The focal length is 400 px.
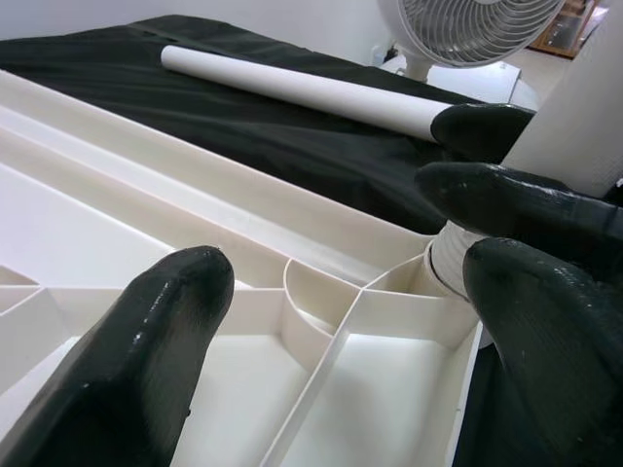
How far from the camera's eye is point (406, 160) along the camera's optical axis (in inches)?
13.37

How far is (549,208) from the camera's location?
0.355 ft

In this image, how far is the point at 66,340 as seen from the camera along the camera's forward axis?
0.512 ft

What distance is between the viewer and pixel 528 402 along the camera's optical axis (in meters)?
0.074

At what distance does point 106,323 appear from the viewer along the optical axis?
0.062m

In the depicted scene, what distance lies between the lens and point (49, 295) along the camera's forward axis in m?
0.148

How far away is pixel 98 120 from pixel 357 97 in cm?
22.6

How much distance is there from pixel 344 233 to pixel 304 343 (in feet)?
0.228

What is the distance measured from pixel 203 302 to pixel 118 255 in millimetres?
146

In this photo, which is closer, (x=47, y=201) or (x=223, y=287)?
(x=223, y=287)

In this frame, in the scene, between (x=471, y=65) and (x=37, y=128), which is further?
(x=471, y=65)

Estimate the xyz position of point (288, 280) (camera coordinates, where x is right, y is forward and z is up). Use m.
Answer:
(-0.013, 0.183, -0.024)

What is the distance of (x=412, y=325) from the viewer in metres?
0.183

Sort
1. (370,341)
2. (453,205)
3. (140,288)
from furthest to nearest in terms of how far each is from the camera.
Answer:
(370,341), (453,205), (140,288)

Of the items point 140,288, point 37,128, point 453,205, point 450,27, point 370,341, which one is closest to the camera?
point 140,288

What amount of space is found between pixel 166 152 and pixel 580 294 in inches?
9.73

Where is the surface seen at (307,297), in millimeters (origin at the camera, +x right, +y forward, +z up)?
(-4, 183, -32)

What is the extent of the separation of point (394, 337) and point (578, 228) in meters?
0.101

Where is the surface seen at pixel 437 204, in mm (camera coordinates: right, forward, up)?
(42, 135, 9)

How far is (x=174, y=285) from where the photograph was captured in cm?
7.2

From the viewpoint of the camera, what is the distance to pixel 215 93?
40.4cm

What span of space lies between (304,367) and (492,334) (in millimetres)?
107

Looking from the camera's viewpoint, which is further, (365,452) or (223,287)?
(365,452)
